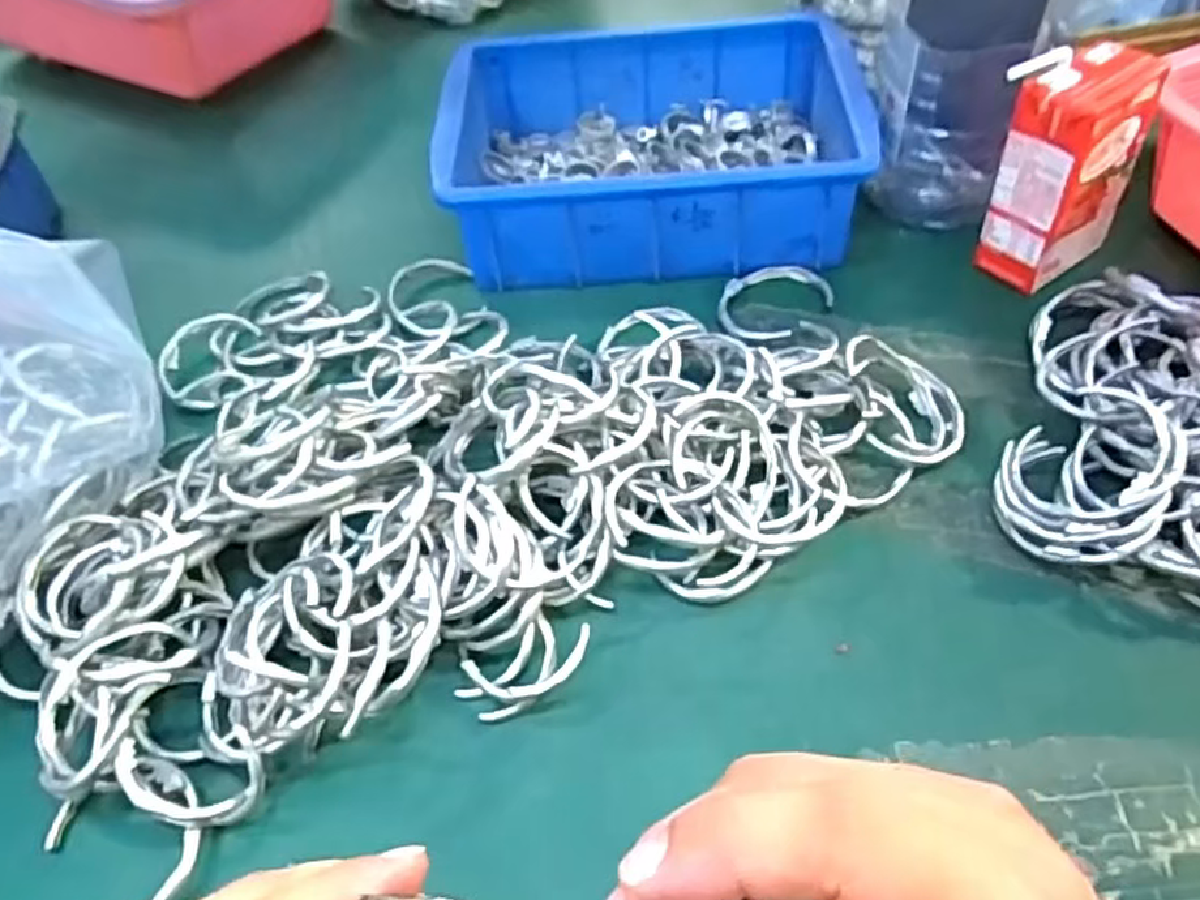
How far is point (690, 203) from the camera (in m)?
0.51
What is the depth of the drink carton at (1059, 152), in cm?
47.5
